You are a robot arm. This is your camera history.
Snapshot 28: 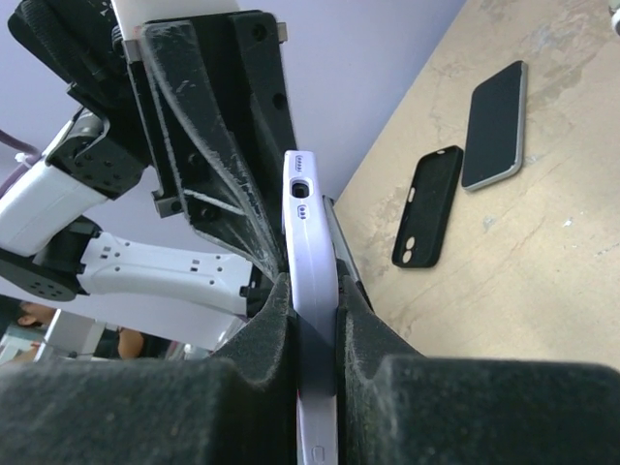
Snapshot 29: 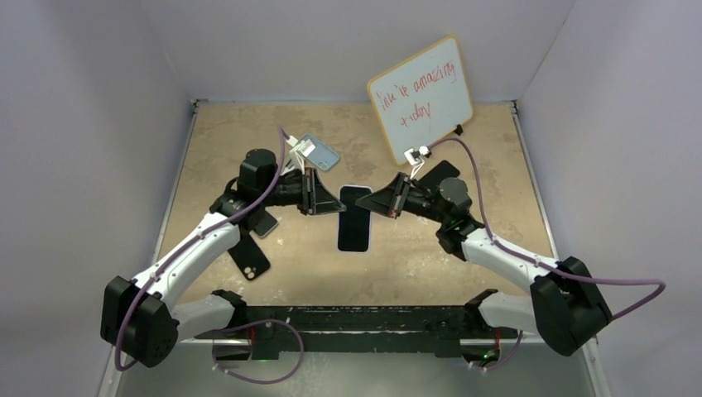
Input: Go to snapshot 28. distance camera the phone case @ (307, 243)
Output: It's about 10.8 centimetres away.
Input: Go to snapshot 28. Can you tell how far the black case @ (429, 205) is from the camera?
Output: The depth is 49.9 centimetres.
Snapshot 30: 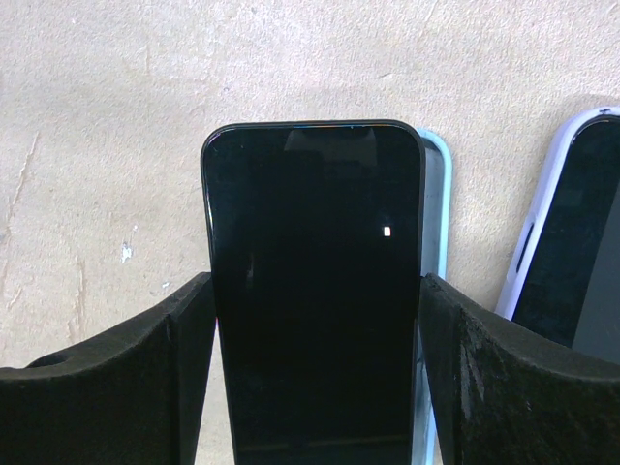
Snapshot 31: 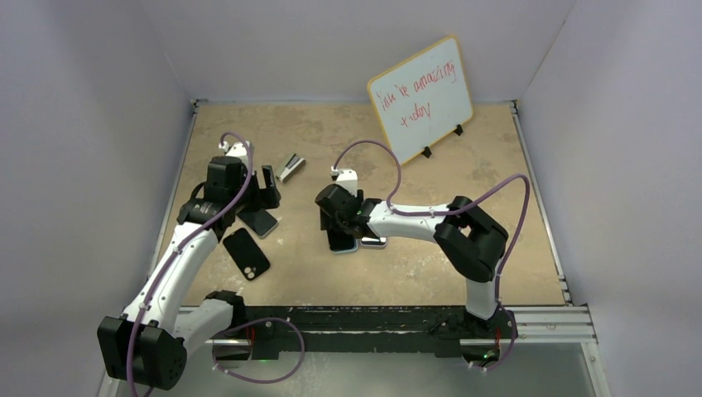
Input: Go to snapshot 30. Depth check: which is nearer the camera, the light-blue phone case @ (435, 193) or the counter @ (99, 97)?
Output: Going with the light-blue phone case.
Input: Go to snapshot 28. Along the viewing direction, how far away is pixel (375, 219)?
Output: Depth: 61.4 centimetres.
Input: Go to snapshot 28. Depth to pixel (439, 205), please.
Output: About 48.4 centimetres.
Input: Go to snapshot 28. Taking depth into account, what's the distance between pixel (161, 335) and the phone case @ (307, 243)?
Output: About 102.8 centimetres, straight-line.
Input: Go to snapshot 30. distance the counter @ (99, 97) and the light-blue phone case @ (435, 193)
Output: I'd say 14.4 centimetres.
